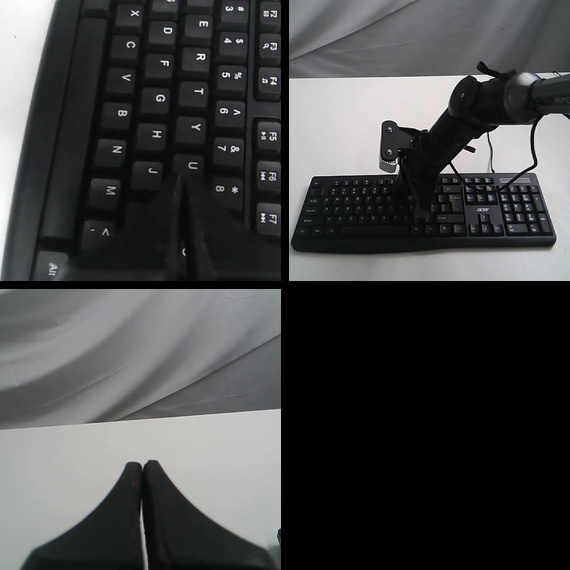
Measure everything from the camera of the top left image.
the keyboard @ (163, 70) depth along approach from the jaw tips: 2 inches
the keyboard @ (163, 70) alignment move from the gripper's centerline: 0 inches left, 2 inches up
